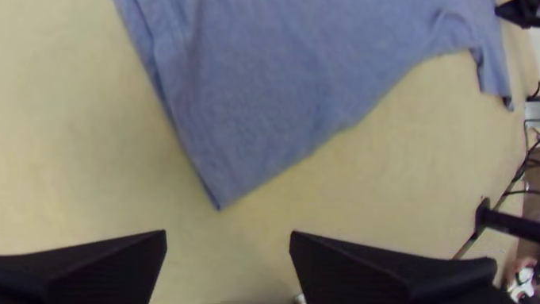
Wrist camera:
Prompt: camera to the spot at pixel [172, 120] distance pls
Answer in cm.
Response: Around 17.7 centimeters.

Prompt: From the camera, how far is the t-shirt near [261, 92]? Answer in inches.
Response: About 7.7 inches from the camera.

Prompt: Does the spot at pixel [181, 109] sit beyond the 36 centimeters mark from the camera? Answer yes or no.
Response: no

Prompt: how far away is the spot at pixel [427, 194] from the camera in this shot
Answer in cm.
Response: I'd say 26.3 centimeters.

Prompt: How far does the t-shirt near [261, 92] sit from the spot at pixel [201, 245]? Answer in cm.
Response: 12.0 centimeters

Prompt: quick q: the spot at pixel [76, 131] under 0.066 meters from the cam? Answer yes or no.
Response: no

